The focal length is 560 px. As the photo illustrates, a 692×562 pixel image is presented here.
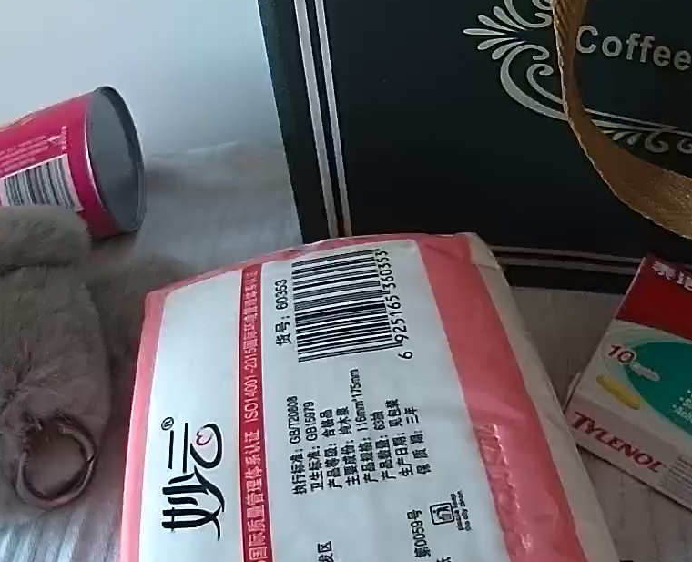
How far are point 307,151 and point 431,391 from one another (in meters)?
0.095

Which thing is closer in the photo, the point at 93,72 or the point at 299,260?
the point at 299,260

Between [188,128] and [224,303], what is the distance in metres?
0.204

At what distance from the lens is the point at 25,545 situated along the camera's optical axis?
0.136 meters

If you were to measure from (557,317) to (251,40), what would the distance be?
0.196 m

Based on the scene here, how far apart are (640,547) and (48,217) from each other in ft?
0.613

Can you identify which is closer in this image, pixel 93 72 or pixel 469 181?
pixel 469 181

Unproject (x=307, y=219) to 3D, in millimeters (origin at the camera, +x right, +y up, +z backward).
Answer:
(-13, 21, -185)

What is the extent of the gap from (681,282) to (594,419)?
62mm

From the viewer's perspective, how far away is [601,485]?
0.130 metres

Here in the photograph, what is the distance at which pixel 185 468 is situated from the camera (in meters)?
0.092

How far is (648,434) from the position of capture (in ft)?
0.396

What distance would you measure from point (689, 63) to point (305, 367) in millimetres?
125

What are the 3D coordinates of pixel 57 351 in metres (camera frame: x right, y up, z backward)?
(-0.076, -0.015, -0.134)

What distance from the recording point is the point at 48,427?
0.424ft

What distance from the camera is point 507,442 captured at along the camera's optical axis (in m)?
0.088

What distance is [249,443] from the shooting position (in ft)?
0.307

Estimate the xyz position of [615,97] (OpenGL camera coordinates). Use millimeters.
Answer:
(70, 53, -135)

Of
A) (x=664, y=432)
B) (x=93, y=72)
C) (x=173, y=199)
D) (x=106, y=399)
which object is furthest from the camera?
(x=93, y=72)

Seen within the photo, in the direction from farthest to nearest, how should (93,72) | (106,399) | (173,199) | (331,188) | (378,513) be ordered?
1. (93,72)
2. (173,199)
3. (331,188)
4. (106,399)
5. (378,513)

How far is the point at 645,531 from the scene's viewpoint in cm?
11.9

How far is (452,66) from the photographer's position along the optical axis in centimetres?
13.9

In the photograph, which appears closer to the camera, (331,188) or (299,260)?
(299,260)
